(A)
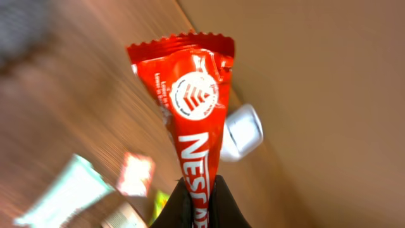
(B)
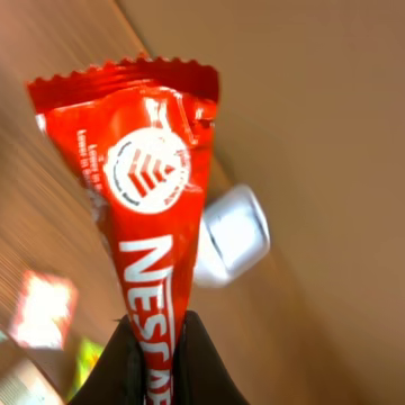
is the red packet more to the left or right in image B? Left.
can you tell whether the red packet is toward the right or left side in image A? Left.
